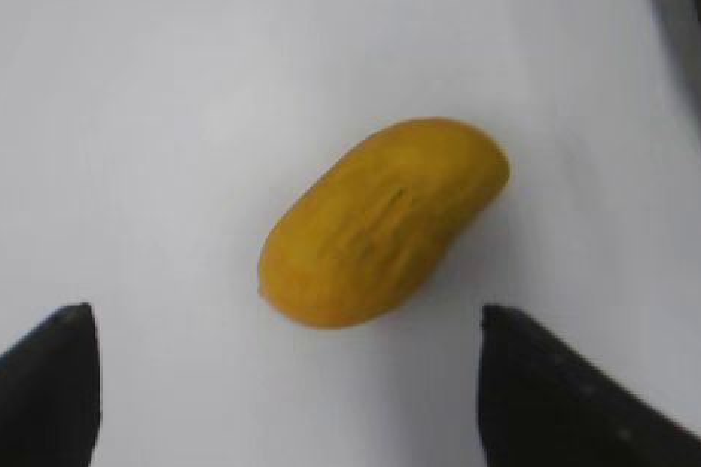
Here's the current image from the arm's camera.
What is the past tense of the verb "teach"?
Taught
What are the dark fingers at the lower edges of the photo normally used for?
Gripping and picking things up
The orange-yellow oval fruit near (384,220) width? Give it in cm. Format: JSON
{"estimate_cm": 5.7}
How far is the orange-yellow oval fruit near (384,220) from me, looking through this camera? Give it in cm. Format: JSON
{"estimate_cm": 28.3}
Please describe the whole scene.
A smooth, orange-yellow oval object that looks like a mango lies on a plain pale surface. Dark, blurry shapes show at the lower left and lower right, and another dark shape is at the upper right edge. The picture is slightly soft, and there is a faint shadow beside the object.
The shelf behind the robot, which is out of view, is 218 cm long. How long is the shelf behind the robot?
The shelf behind the robot is 218 cm long.
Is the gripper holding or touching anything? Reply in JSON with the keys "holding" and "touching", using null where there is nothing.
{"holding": null, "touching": null}
